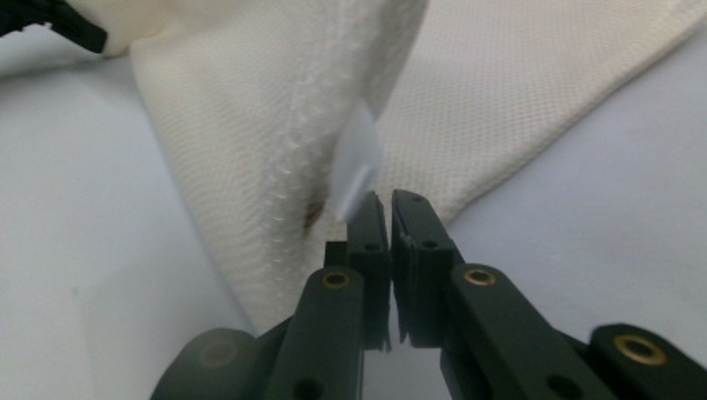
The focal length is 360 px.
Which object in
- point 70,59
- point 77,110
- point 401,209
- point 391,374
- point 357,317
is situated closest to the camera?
point 357,317

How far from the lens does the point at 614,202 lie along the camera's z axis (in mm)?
159

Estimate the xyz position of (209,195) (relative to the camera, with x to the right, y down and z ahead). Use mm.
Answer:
(-77, -2, 193)

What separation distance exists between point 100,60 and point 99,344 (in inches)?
12.50

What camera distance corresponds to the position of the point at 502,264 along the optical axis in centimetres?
15.0

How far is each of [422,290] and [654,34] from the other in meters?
0.25

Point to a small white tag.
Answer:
[356,167]

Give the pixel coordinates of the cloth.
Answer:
[252, 125]

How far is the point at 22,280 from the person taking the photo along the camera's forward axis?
0.18 m

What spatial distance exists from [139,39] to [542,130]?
1.153 ft

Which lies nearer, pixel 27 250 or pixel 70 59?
pixel 27 250

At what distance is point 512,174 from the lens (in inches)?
7.05

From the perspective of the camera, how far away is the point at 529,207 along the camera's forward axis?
165mm

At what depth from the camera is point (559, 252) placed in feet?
0.49

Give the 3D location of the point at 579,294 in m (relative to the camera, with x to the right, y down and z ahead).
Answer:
(0.086, 0.036, 0.136)

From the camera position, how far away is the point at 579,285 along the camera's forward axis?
13.9cm

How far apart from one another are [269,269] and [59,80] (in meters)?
0.34

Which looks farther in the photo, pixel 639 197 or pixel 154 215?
pixel 154 215

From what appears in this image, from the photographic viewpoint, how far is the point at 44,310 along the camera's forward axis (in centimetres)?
17.0
